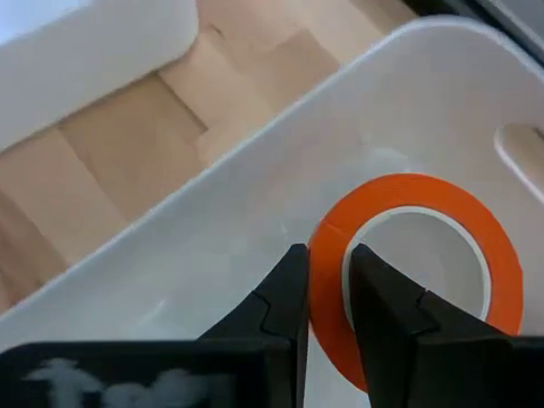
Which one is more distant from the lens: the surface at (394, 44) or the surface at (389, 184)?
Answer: The surface at (394, 44)
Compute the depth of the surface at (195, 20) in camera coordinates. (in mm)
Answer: 184 mm
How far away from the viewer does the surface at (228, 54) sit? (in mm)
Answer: 197 mm
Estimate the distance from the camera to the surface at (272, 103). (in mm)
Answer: 190 mm
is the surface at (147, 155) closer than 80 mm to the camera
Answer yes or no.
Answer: No
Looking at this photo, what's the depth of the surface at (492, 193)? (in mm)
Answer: 171 mm
